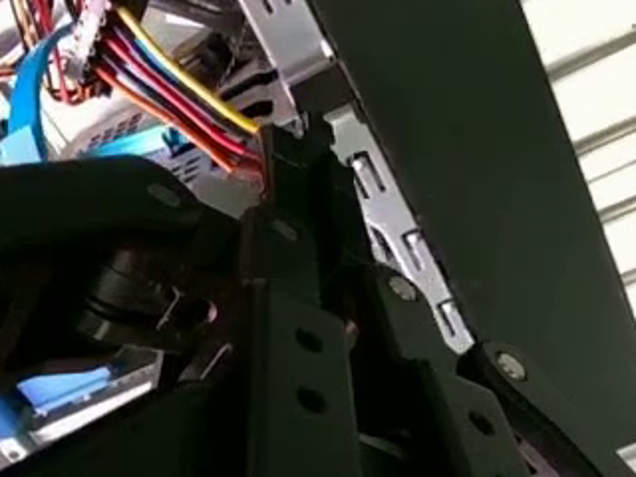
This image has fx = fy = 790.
1. I need to know: is the surface at (307, 163) nearer the camera than the surface at (458, 291) is?
yes
2. How far away from the viewer does the surface at (62, 422) sit (cm)?
roughly 22.5 cm
3. For my depth test, please say which of the surface at (611, 346) and the surface at (513, 136) is the farther object.
the surface at (611, 346)
4. At what distance from the camera does the surface at (567, 259) appear (cm)?
roughly 18.6 cm
5. Depth reading at the surface at (523, 233) (cm)?
roughly 18.2 cm
